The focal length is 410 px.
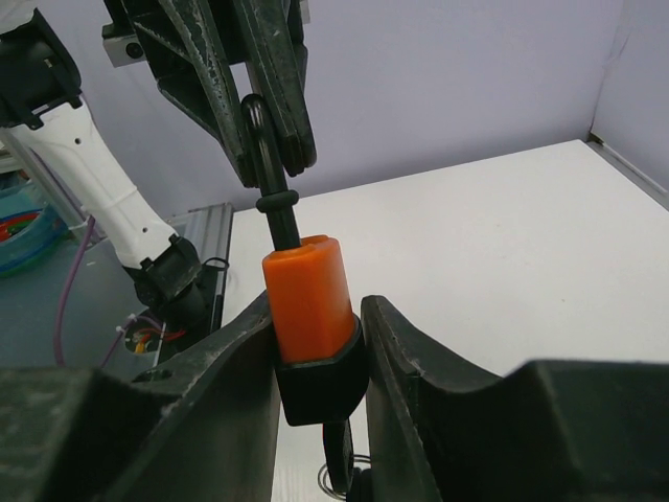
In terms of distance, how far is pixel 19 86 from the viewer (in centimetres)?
38.3

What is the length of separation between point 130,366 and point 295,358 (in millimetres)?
556

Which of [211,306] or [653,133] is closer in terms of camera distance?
[211,306]

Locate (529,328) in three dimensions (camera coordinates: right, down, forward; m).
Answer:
(0.248, 0.102, 0.511)

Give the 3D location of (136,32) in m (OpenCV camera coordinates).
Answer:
(-0.068, -0.074, 0.140)

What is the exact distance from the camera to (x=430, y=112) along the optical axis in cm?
75.6

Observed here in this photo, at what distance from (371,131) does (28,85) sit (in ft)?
1.743

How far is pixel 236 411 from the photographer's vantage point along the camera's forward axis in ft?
0.257

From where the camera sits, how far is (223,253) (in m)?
0.722

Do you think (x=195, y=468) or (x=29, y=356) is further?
(x=29, y=356)

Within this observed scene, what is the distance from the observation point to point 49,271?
769mm

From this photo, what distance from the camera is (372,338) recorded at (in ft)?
0.368

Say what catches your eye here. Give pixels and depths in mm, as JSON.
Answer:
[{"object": "dark key", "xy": [337, 460], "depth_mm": 126}, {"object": "shackle", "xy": [274, 173], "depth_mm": 107}]

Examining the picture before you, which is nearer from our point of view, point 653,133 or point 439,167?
point 653,133

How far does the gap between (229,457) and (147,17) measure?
138 mm

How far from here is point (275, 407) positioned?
0.426ft

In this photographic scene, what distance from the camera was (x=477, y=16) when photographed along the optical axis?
0.654m

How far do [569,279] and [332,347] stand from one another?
548mm
